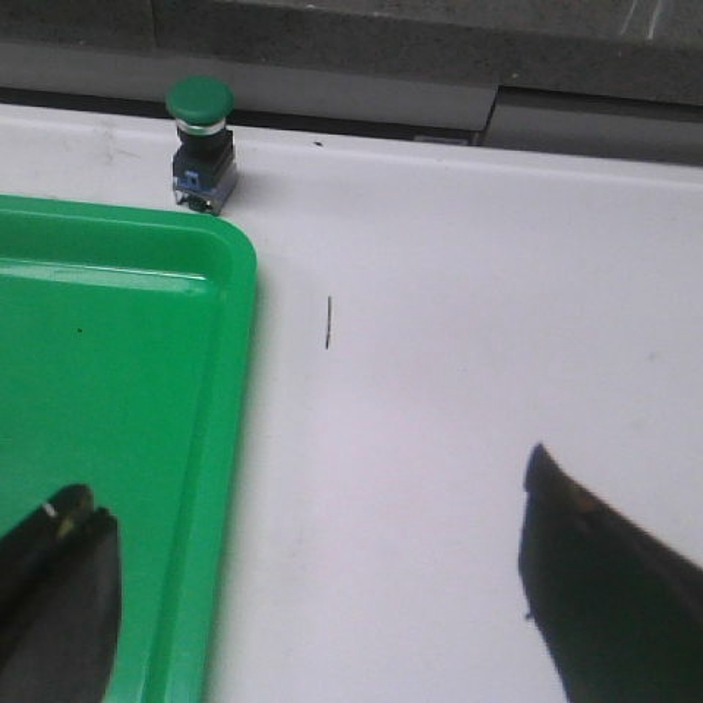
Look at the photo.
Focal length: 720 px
For the slowest grab of the green button near (198, 101), should the gripper parked at the right or left edge of the picture be used? right
Hooking the green tray near (32, 347) and towing it leftward across the picture would take it which way, away from the centre or toward the centre? away from the centre
